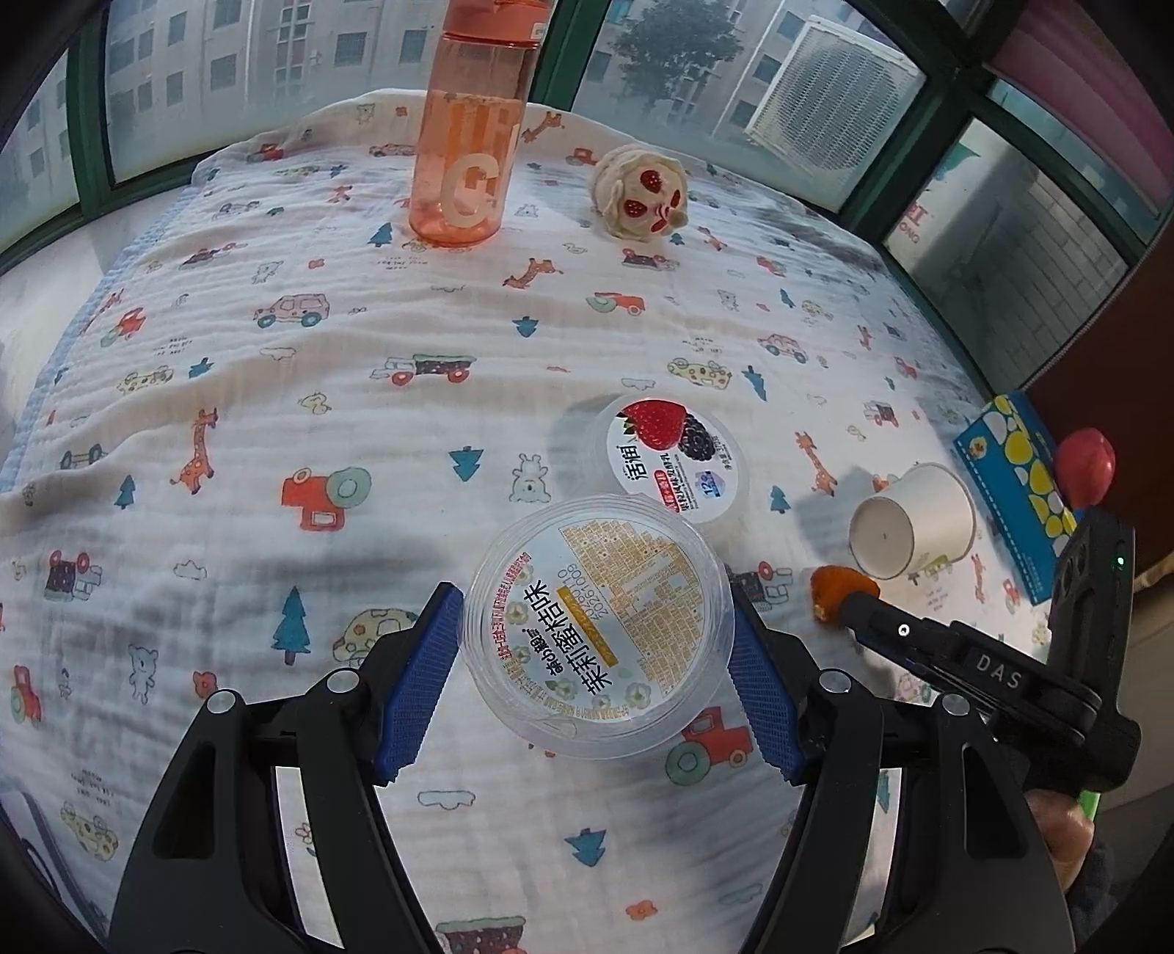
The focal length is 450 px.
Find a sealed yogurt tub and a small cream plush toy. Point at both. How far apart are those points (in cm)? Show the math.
Sealed yogurt tub: pixel (672, 459), depth ~ 22.7 cm
Small cream plush toy: pixel (643, 193), depth ~ 32.2 cm
Offset across the image ~ 22.5 cm
Depth offset = 32.2 - 22.7 = 9.5 cm
Total distance = sqrt(offset across the image**2 + depth offset**2) = sqrt(22.5**2 + 9.5**2) = 24.4 cm
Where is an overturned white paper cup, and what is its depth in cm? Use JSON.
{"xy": [914, 519], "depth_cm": 21.3}
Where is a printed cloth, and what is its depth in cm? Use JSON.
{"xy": [257, 412], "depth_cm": 18.8}
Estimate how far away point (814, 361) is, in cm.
35.9
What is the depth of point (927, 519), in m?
0.216
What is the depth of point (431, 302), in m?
0.259
